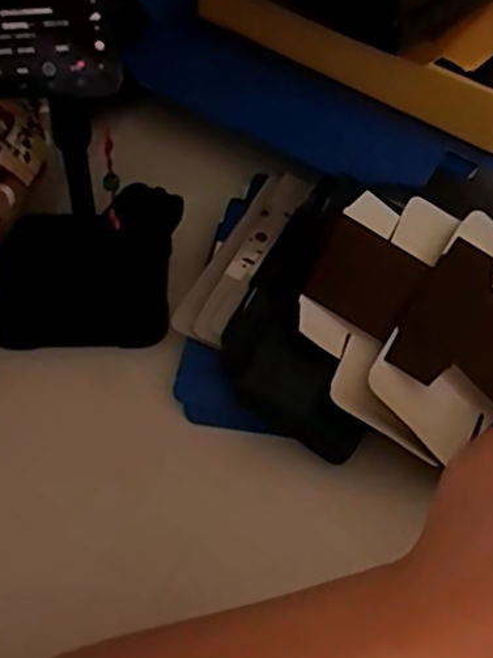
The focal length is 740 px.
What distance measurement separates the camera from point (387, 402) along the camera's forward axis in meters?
0.46

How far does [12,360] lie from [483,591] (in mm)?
345

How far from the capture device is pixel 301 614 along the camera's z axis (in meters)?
0.34

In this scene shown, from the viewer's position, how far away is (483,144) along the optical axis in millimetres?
567

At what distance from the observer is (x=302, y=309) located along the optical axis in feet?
1.56

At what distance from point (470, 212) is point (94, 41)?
0.31 metres

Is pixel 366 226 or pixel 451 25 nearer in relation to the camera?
pixel 366 226

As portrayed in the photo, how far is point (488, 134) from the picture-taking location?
561 millimetres

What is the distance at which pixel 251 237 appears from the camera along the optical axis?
1.836 feet

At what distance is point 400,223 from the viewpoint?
54.4 cm

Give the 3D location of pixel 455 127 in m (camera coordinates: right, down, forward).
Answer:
(0.169, -0.162, 0.571)

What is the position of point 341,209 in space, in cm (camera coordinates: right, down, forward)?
(7.0, -8.7, 52.8)

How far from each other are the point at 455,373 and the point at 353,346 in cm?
7.0

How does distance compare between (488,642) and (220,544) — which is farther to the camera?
(220,544)

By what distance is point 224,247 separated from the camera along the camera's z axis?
56.2 cm

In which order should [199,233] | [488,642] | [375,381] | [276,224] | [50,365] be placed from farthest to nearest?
[199,233] > [276,224] > [50,365] > [375,381] > [488,642]

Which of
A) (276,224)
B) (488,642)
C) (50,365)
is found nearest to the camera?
(488,642)

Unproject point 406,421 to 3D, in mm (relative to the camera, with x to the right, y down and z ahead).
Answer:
(99, 57, 459)

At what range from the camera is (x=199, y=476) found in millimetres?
515

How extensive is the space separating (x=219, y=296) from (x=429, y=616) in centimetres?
26.8

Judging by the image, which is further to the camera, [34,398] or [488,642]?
[34,398]

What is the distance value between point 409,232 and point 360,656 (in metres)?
0.31
